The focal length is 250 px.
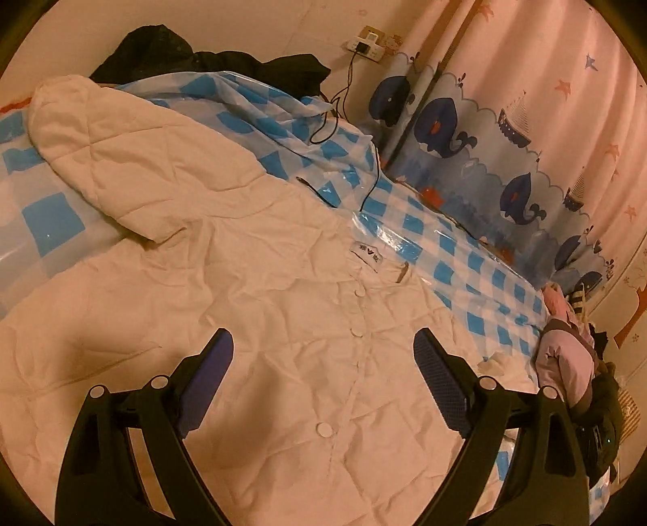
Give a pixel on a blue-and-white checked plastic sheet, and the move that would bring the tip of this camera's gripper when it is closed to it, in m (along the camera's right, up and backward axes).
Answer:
(477, 275), offset (0.426, 0.004, -0.452)

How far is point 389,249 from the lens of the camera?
50.9 centimetres

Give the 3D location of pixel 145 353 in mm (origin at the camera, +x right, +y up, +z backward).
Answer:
(-135, -68, -147)

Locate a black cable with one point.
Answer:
(344,105)

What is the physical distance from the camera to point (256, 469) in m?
0.13

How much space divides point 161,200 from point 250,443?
0.23 metres

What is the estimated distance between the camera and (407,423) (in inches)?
8.64

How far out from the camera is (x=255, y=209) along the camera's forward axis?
1.004ft

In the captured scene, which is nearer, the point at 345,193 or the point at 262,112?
the point at 262,112

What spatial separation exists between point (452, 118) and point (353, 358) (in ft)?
2.86

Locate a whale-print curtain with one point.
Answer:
(506, 134)

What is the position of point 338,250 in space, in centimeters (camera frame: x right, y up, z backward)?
(2.6, 2.1, -38.6)

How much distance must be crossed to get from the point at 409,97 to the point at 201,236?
2.686 ft

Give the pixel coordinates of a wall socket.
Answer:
(364,43)

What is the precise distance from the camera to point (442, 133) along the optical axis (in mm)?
726

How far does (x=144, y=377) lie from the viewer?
0.14m

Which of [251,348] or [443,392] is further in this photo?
[251,348]

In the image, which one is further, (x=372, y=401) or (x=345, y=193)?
(x=345, y=193)

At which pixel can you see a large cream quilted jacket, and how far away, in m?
[259, 291], 0.238 m

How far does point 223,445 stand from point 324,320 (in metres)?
0.17

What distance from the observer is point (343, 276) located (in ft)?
1.15

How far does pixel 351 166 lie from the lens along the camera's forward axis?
0.55m
